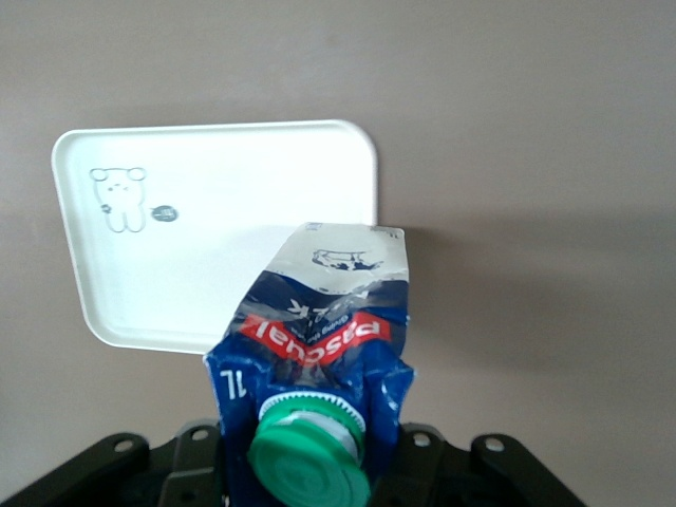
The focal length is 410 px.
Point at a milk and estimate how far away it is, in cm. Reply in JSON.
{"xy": [318, 350], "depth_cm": 12.9}
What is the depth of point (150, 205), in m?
0.38
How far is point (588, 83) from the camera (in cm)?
29.3
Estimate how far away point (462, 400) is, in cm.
37.7
